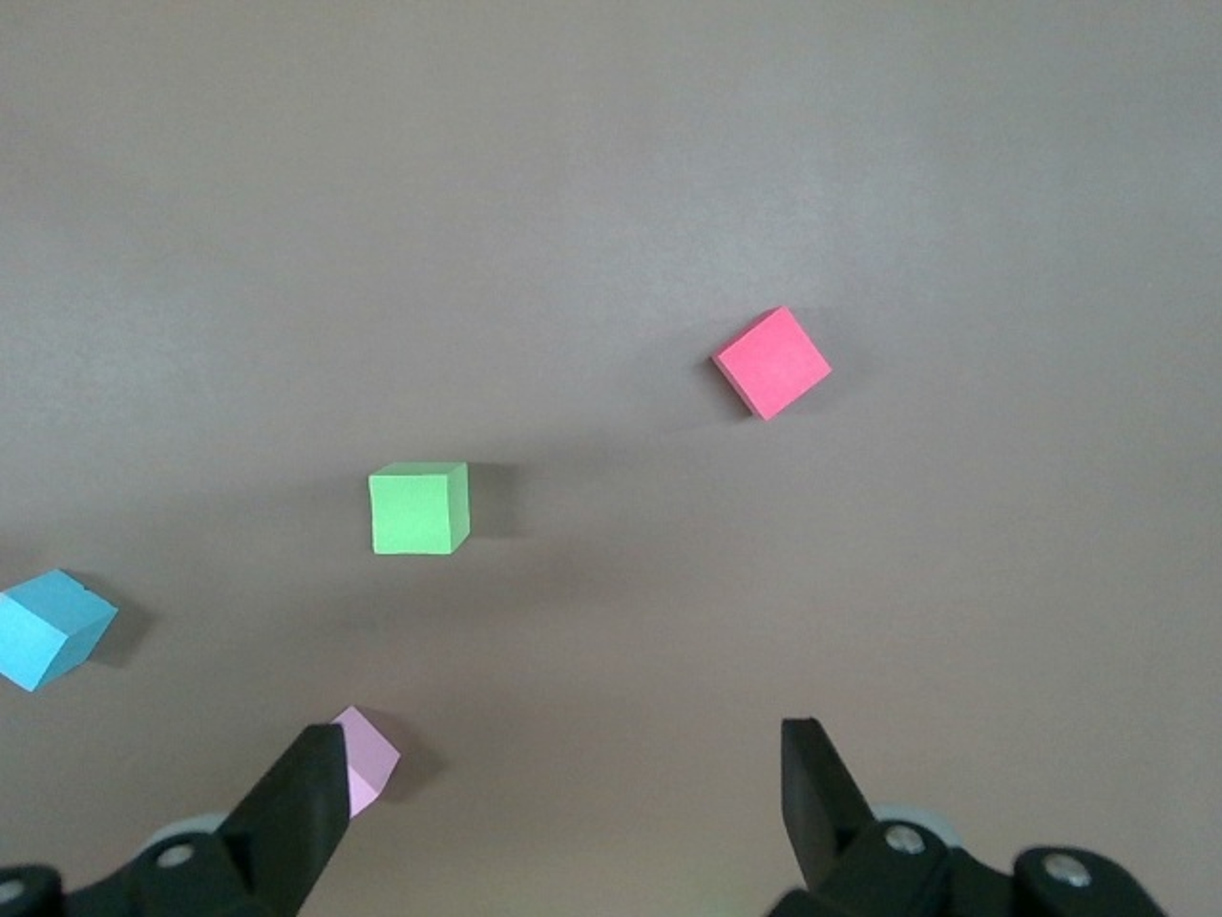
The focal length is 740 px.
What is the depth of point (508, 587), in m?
0.617
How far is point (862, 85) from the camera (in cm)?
54.8
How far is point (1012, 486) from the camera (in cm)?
59.2
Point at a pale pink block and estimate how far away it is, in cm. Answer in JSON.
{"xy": [365, 759], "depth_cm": 59.3}
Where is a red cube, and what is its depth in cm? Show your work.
Pixel: (774, 362)
Edges: (735, 390), (808, 335)
Apparent size = sqrt((808 - 735)**2 + (390 - 335)**2) = 91 px
Physical size ~ 6.4 cm
Depth = focal length * physical size / apparent size = 740 * 6.4 / 91 = 52.0 cm
